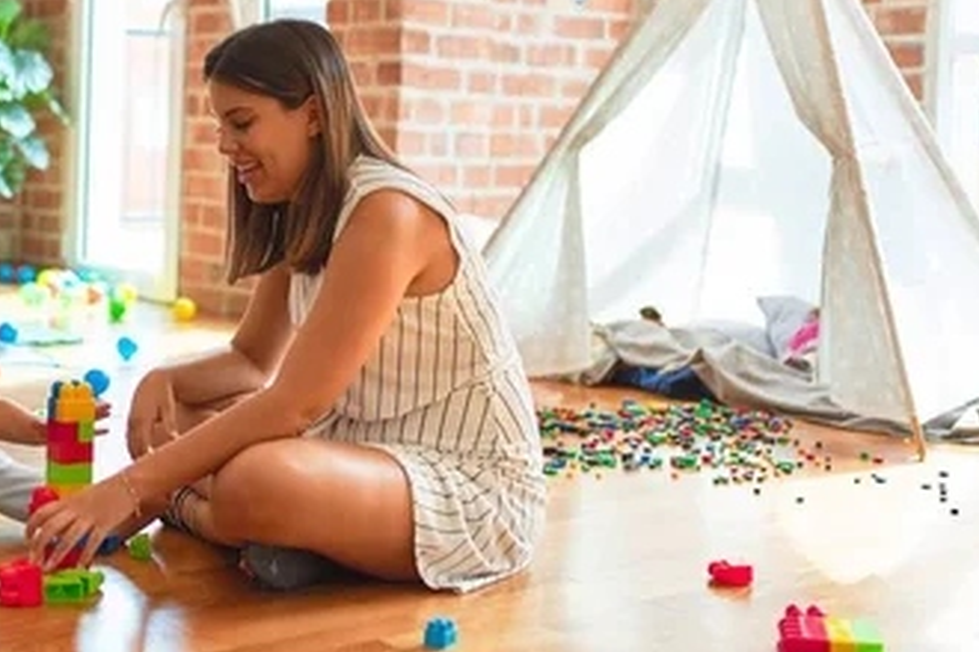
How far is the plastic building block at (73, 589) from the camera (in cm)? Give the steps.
Edges: (43, 586), (102, 584)
True size ≈ 7.6 cm
Size in the image = √((102 - 43)² + (586 - 584)²) = 59 px
Focal length ≈ 1740 px
Distance = focal length · true size / size in the image = 1740 · 7.6 / 59 = 224.1 cm
